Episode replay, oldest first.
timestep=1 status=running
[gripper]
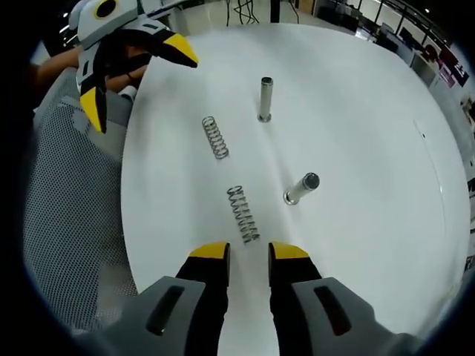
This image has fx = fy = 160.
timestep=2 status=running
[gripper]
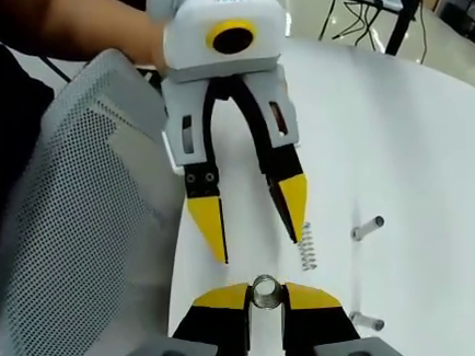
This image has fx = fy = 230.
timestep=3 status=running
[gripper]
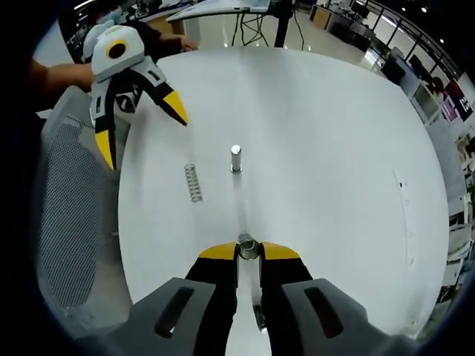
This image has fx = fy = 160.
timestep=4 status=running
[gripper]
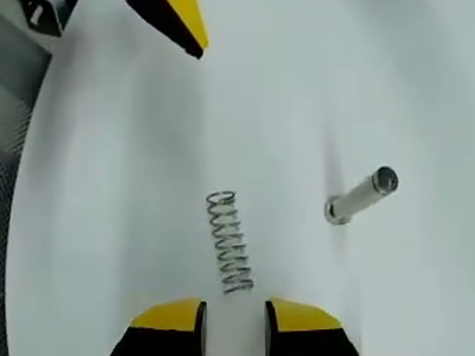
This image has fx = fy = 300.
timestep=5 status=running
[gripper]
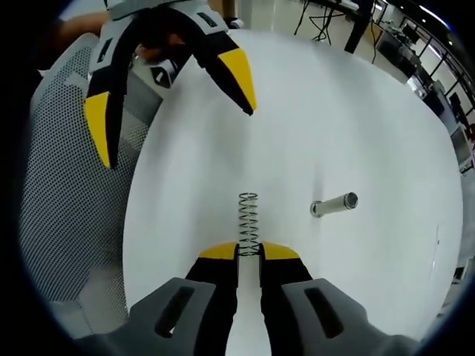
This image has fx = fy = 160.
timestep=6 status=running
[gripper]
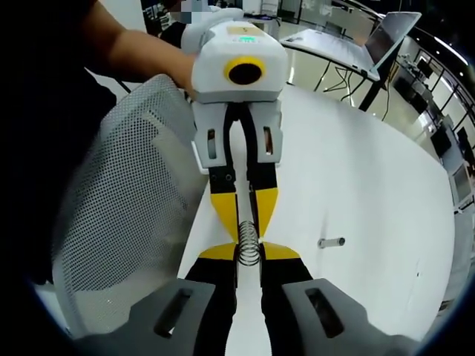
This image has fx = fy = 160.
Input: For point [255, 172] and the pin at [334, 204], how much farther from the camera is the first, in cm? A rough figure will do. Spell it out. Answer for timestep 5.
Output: five centimetres
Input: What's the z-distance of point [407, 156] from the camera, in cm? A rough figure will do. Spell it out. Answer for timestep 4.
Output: eighteen centimetres
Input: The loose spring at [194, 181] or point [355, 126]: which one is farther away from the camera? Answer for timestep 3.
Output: point [355, 126]
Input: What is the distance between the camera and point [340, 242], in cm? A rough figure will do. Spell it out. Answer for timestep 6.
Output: sixteen centimetres
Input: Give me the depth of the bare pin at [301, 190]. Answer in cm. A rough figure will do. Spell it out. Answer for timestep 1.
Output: ten centimetres
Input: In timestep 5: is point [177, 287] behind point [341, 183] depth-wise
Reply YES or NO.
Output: NO
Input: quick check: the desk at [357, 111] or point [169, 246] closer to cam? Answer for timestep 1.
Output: point [169, 246]
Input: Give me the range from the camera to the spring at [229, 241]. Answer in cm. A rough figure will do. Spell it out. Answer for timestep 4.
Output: fifteen centimetres
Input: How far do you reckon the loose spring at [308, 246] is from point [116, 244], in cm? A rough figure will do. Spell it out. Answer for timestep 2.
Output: twenty-two centimetres
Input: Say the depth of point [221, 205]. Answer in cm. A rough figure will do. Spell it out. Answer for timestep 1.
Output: fifteen centimetres
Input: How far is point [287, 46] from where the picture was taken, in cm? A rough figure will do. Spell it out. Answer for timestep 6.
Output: twenty-nine centimetres
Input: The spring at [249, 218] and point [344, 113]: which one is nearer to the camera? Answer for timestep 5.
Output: the spring at [249, 218]
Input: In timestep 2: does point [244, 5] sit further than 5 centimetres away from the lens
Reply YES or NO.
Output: YES
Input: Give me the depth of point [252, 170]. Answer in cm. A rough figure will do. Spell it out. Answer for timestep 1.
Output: sixteen centimetres
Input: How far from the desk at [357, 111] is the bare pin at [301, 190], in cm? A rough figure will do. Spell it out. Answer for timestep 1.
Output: nineteen centimetres
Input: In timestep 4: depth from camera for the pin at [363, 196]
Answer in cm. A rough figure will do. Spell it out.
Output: twelve centimetres
